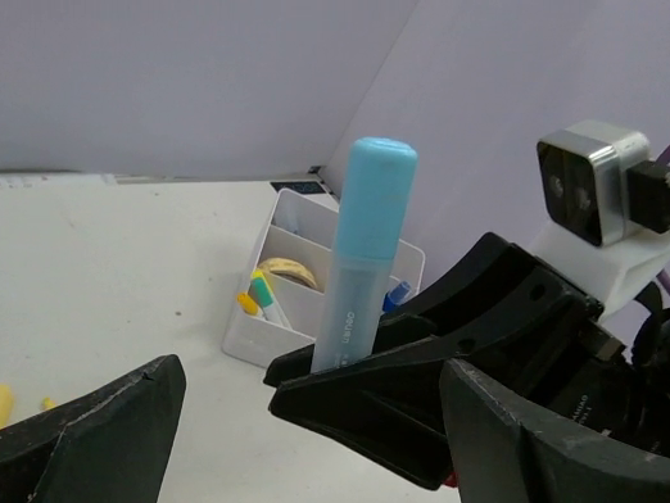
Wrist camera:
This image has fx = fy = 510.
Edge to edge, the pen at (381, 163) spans 0.02m.
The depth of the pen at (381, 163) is 0.17m.
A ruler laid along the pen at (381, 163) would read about 0.09m.
